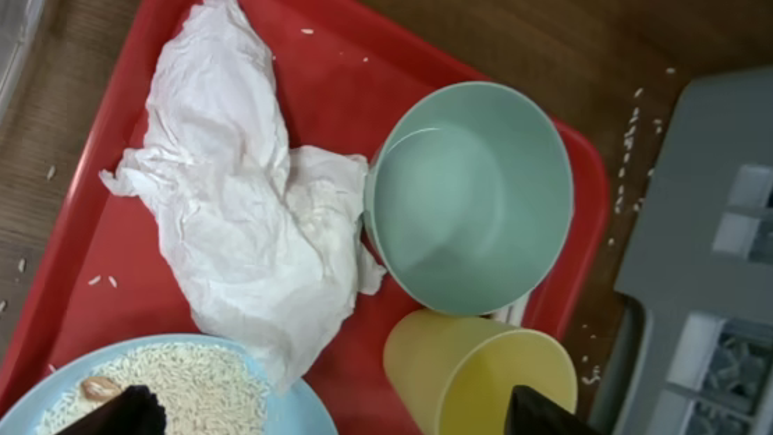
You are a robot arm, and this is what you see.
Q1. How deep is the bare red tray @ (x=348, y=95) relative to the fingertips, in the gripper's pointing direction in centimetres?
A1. approx. 19.7 cm

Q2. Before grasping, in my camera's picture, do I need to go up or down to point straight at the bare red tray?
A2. up

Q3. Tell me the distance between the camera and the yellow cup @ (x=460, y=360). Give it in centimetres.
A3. approx. 19.7 cm

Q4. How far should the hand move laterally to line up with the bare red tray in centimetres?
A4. right: 0.8 cm

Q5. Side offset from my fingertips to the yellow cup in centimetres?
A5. right: 5.6 cm

